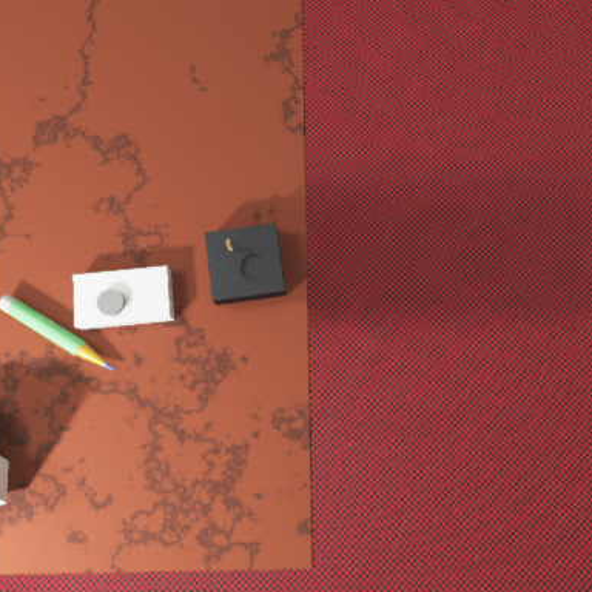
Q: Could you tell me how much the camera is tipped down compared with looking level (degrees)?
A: roughly 80 deg
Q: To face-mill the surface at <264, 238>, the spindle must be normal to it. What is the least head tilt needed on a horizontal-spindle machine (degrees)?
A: roughly 90 deg
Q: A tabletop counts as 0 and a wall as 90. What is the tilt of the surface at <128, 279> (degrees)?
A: roughly 0 deg
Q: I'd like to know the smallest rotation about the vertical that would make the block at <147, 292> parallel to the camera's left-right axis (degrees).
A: roughly 6 deg
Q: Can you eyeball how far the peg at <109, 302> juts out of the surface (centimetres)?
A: roughly 0.7 centimeters
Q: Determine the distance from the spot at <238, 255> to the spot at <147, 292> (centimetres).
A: roughly 10.7 centimeters
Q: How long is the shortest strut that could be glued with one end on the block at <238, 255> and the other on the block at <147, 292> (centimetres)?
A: roughly 4.6 centimeters
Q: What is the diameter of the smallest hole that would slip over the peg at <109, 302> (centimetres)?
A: roughly 2.9 centimeters
